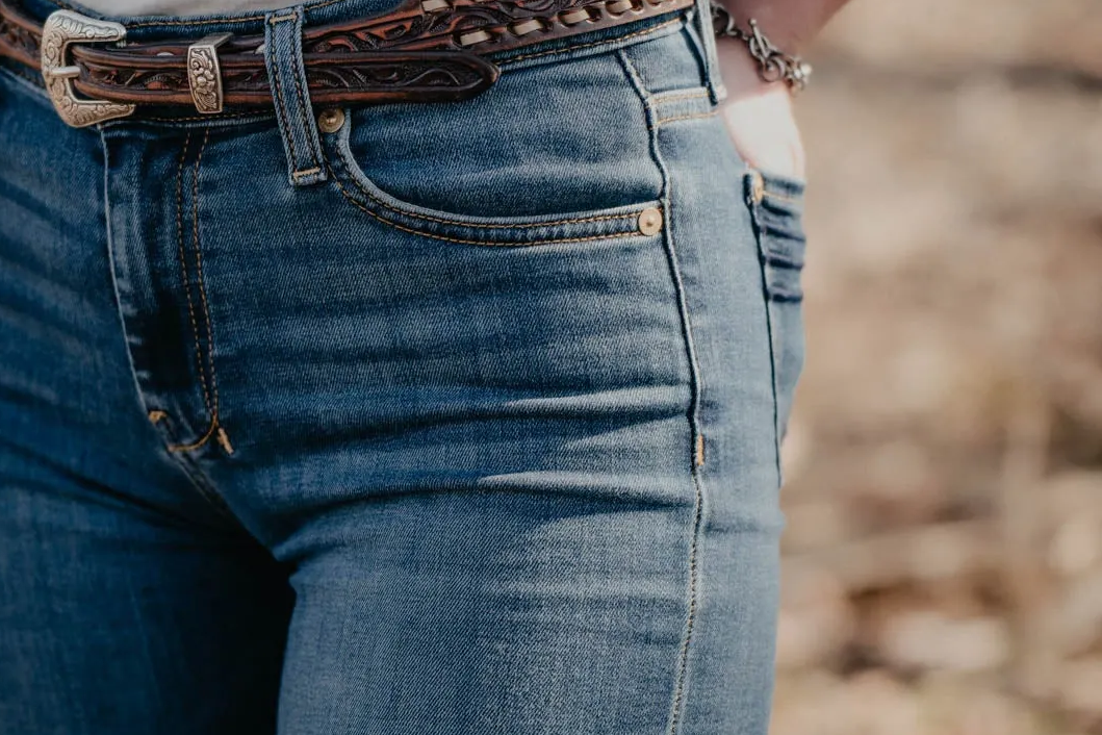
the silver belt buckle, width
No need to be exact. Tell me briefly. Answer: The width of the silver belt buckle is 4 cm.
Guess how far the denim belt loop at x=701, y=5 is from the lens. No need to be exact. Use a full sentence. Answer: The photo places the denim belt loop at x=701, y=5 at a depth of 103 cm.
